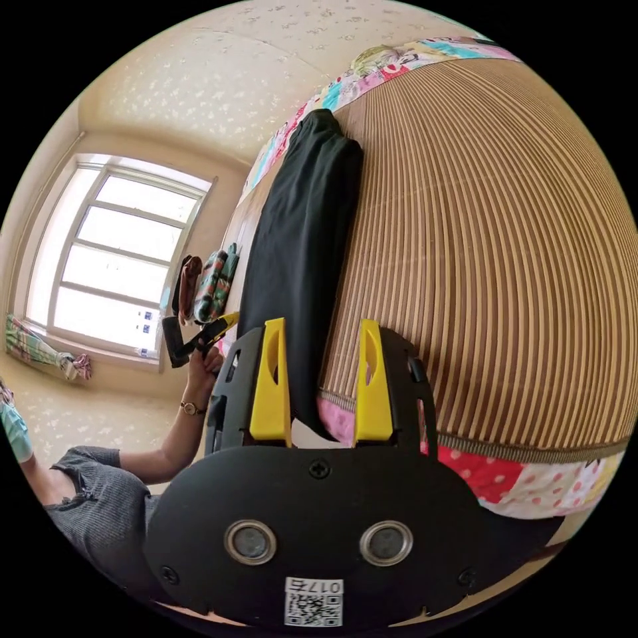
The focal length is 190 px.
The camera sees pixel (195, 236) at a depth of 53 inches.
Pixel (157, 384) is more remote from the camera than pixel (202, 302) by 25 inches.
The straight-line distance between pixel (202, 302) and pixel (157, 384) is 54 inches.
Measured point to point, pixel (161, 395) and pixel (473, 415) are 81 inches apart.
The depth at pixel (450, 319) is 5 inches.
From pixel (474, 383) to pixel (450, 319) it is 2 inches.
Comparing pixel (161, 395) with pixel (474, 383), the nearer to the camera is pixel (474, 383).
Seen from the camera, pixel (473, 415) lies at a depth of 4 inches.
